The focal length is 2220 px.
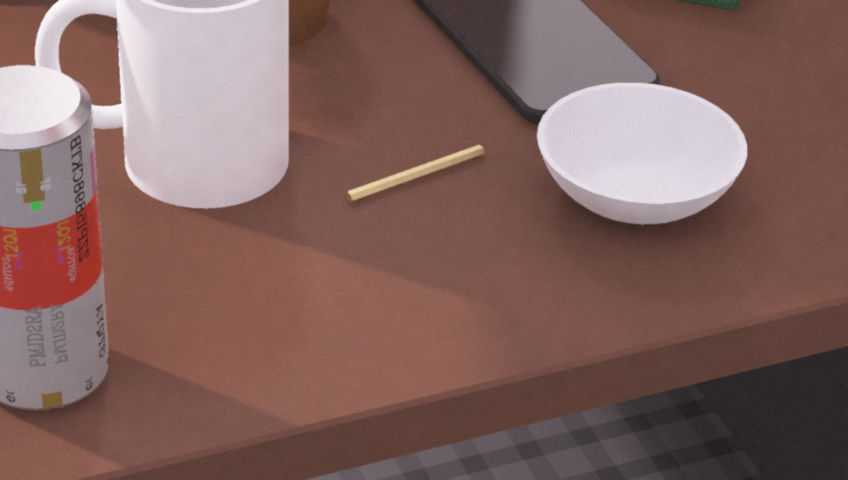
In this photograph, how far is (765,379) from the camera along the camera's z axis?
1957mm

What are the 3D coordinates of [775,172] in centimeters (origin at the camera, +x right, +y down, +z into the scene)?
(16.3, -3.1, 102.8)

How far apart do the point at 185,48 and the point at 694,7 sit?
12.47 inches

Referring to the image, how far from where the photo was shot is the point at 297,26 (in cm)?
109.1

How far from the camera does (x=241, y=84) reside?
0.96 meters

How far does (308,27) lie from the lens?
1.10 meters

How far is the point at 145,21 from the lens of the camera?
93.8 cm

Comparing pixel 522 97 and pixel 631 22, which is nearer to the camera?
pixel 522 97

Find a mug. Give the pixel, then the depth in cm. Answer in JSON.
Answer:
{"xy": [194, 94], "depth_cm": 95.3}

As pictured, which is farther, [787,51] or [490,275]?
[787,51]

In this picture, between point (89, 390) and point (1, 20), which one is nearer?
point (89, 390)

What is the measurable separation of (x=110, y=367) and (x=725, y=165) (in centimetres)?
29.4

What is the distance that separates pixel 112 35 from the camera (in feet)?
3.61

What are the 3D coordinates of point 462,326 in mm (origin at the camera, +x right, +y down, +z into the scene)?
(16, 36, 931)

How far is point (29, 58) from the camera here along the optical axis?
108.1cm

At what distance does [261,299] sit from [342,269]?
4.0 centimetres

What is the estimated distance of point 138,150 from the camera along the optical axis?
98.7 centimetres

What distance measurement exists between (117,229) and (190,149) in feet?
0.16
